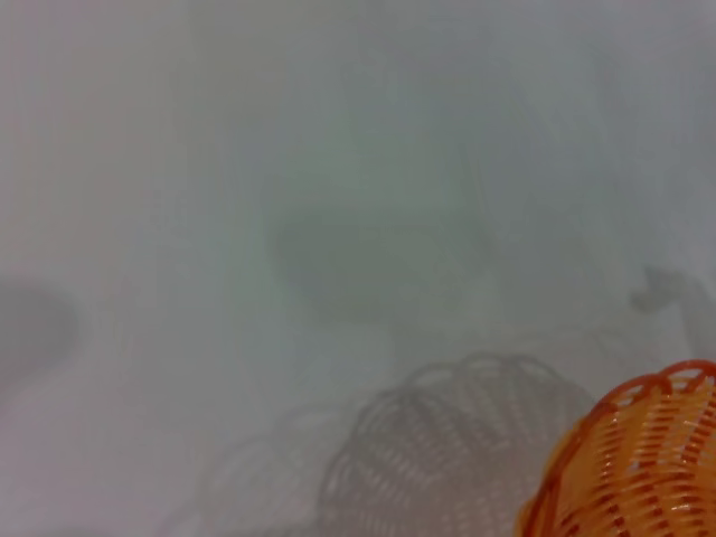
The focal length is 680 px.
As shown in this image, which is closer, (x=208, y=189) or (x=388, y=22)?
(x=208, y=189)

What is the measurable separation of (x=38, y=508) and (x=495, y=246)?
0.707 feet

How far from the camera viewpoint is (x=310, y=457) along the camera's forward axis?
0.758 ft

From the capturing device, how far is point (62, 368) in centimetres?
20.1

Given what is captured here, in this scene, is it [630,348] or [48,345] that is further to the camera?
[630,348]

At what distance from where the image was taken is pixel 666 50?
488 mm

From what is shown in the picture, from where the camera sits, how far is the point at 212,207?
24.7 cm

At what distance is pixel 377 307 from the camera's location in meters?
0.269

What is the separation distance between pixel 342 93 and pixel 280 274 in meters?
0.099

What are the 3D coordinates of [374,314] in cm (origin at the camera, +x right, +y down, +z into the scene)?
(0.9, 1.7, 26.7)

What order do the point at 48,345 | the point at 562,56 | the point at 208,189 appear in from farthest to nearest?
the point at 562,56 → the point at 208,189 → the point at 48,345

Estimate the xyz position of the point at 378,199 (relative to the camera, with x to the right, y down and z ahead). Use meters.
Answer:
(0.012, -0.031, 0.291)

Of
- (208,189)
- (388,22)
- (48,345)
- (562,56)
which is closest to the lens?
(48,345)

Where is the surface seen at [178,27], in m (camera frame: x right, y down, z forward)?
(-0.067, -0.096, 0.269)

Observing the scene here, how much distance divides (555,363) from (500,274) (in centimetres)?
4.7

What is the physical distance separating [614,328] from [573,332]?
0.104 ft

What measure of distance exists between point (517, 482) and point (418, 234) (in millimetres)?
109

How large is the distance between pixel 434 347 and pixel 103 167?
142 millimetres

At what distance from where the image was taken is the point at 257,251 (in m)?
0.250

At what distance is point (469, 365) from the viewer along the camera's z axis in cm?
28.3

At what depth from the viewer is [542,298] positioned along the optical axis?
1.055 ft

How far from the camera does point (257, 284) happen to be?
0.245m

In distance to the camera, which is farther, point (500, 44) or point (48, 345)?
point (500, 44)
